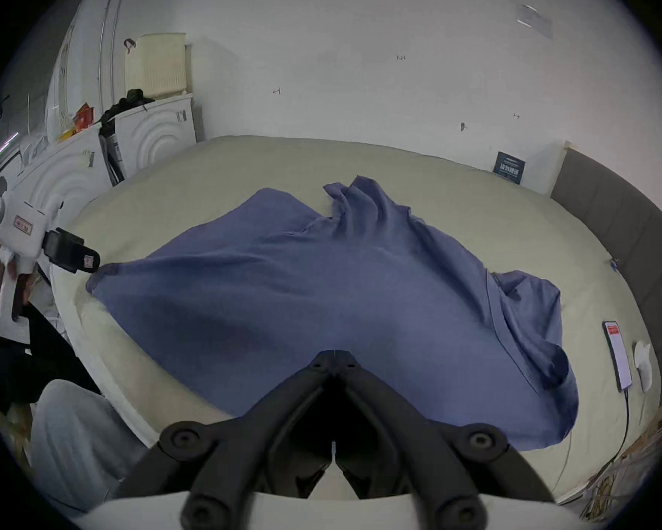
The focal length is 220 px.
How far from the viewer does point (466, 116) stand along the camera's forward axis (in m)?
0.70

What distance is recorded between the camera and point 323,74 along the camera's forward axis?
0.78 m

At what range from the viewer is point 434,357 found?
0.19m

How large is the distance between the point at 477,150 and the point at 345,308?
1085mm

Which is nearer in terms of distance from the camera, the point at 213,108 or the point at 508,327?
the point at 508,327

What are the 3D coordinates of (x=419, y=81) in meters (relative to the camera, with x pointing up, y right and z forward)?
(0.829, 0.397, 0.677)

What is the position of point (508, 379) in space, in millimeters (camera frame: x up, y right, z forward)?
(-130, 196, 162)

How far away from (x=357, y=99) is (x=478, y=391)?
113.9cm

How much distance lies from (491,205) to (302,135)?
985 millimetres

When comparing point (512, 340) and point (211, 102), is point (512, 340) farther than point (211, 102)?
No

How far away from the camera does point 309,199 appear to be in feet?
1.34

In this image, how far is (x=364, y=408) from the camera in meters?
0.07

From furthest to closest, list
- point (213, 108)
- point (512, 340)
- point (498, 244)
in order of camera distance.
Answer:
point (213, 108) > point (498, 244) > point (512, 340)

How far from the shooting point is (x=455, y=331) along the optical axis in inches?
8.14

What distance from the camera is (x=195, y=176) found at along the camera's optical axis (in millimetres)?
538

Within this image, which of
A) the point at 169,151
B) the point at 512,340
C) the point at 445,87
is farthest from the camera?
the point at 169,151

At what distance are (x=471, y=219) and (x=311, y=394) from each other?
0.47 meters

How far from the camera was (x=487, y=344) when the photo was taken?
7.66 inches

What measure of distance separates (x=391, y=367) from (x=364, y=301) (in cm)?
7.5

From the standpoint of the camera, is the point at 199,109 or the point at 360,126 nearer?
the point at 360,126

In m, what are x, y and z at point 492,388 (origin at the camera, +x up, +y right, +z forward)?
(-0.132, 0.168, 0.159)

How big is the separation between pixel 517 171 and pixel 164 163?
5.714 feet

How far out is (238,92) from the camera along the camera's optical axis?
92.7cm
